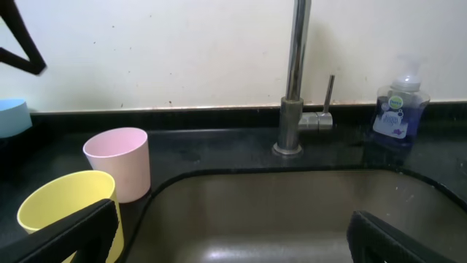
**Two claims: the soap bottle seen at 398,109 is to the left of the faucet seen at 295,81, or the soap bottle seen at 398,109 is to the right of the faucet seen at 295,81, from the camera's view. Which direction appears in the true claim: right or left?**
right

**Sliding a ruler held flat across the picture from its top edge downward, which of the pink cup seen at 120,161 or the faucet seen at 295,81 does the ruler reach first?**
the faucet

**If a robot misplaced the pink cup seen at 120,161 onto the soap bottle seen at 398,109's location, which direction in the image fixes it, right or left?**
left

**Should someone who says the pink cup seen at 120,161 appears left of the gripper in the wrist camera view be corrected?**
no

